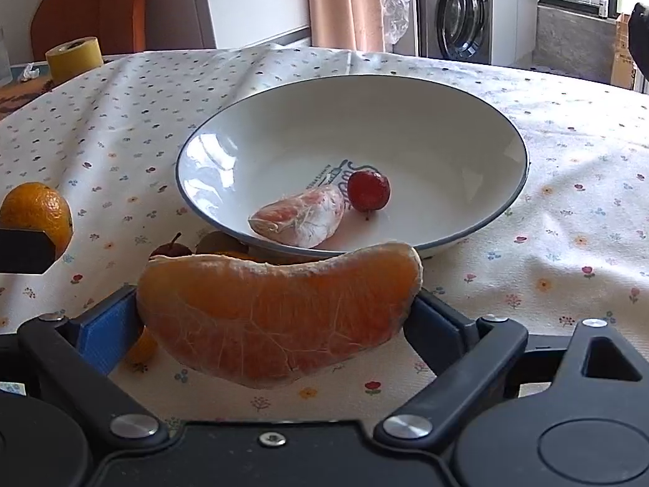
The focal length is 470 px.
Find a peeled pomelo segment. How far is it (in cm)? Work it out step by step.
Position in the image: (281, 318)
Endpoints: (278, 265), (285, 382)
Size in pixels = sqrt((285 - 278)**2 + (382 - 265)**2) = 117 px
Real size ~ 3.2 cm
Depth = focal length * real size / size in pixels = 470 * 3.2 / 117 = 12.9 cm
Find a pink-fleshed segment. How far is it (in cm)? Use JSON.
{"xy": [301, 216], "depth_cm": 20.1}
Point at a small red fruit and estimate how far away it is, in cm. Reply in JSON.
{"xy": [368, 190], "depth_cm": 25.0}
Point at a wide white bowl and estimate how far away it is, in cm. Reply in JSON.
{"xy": [477, 118], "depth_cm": 28.2}
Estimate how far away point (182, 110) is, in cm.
44.1
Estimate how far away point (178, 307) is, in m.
0.119
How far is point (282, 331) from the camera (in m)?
0.117
